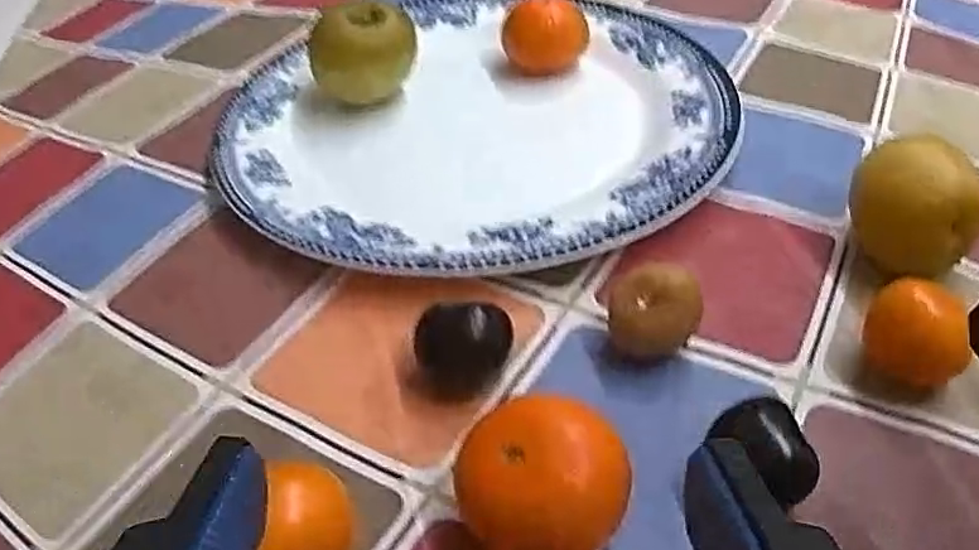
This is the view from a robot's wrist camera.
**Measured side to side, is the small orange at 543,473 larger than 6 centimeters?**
No

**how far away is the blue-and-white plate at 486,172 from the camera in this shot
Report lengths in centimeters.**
29.1 centimeters

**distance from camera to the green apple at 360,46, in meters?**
0.308 meters

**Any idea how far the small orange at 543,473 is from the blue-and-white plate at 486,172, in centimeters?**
15.4 centimeters

